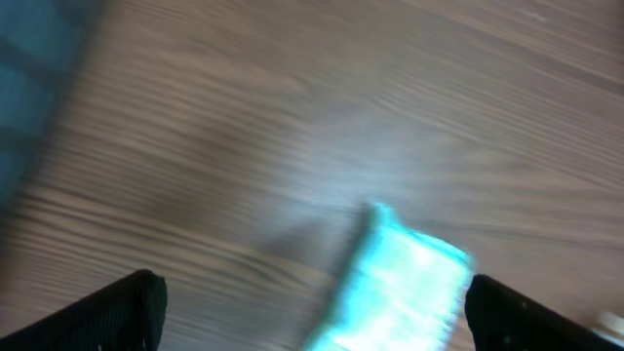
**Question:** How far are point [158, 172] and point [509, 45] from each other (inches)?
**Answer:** 11.2 inches

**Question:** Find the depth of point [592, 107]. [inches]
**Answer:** 10.2 inches

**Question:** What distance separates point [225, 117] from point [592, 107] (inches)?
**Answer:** 11.6 inches

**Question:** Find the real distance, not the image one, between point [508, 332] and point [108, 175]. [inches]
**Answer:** 8.9 inches

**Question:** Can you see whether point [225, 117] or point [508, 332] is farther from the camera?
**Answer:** point [225, 117]

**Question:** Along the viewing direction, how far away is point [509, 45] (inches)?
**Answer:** 10.0 inches

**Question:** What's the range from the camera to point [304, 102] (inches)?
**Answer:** 9.0 inches

